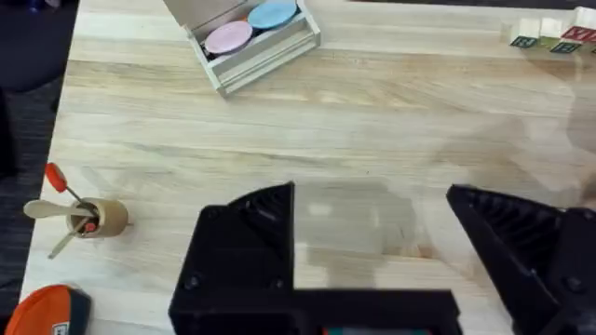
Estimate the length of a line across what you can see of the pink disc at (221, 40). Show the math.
Physical span ~ 7.9 cm
Opposite edges: (206, 49), (251, 26)
Span in pixels = sqrt((251 - 206)**2 + (49 - 26)**2) = 51 px
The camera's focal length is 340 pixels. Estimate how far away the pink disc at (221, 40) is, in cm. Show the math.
Distance from the camera = focal length * physical span / span in pixels = 340 * 7.9 / 51 = 52.7 cm
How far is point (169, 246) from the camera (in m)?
0.53
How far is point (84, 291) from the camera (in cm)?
52.9
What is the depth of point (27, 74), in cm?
110.2
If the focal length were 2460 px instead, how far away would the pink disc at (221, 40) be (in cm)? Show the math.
Distance from the camera = focal length * physical span / span in pixels = 2460 * 7.9 / 51 = 381.1 cm
